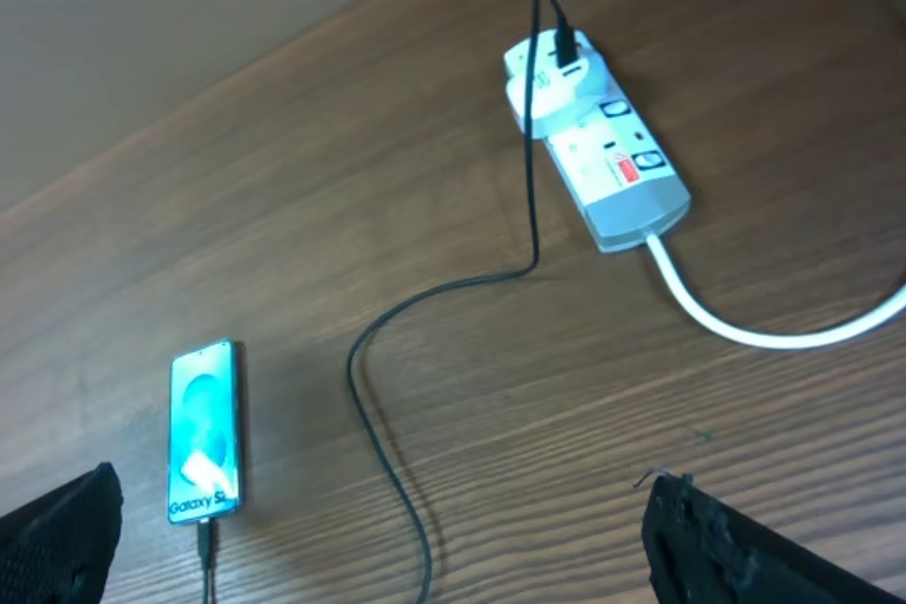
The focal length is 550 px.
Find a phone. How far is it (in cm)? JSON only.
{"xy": [205, 385], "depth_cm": 46.8}
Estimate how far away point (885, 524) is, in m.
0.275
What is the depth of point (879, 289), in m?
0.316
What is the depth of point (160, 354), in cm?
51.4
